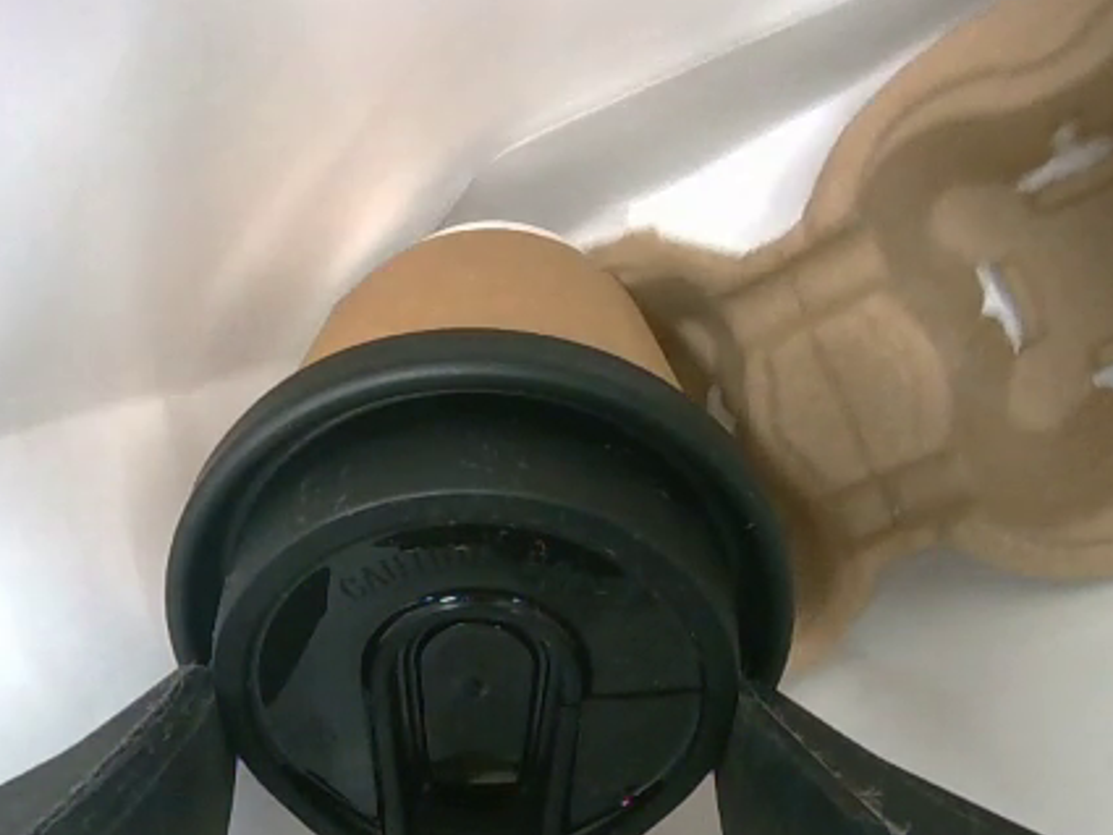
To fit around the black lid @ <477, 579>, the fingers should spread 8.0 cm.
